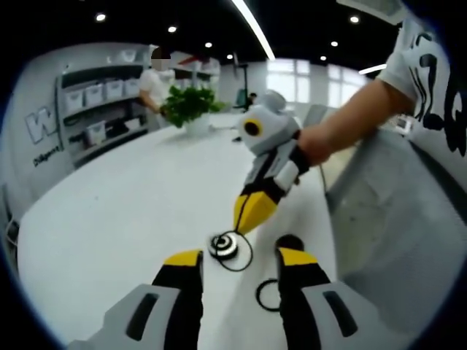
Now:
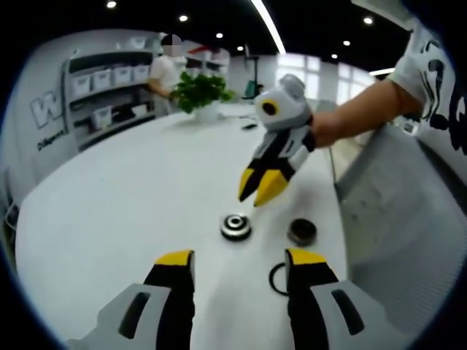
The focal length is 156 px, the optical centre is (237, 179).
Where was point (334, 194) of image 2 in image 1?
[325, 204]
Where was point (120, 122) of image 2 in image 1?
[114, 137]
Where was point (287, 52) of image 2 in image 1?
[276, 57]
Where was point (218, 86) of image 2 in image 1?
[207, 99]
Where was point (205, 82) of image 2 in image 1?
[194, 95]
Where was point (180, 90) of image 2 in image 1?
[169, 104]
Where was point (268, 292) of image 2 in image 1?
[255, 309]
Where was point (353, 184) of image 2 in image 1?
[344, 193]
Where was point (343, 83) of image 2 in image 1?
[333, 84]
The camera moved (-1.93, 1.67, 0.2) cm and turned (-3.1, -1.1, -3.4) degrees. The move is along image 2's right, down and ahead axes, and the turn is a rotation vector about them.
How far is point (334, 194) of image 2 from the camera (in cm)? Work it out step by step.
Same point in image 1: (325, 204)
Lens distortion: too large to triangulate
Estimated depth ≈ 28.4 cm
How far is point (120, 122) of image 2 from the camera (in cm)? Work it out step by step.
Same point in image 1: (114, 137)
Lens distortion: too large to triangulate
Estimated depth ≈ 156.7 cm
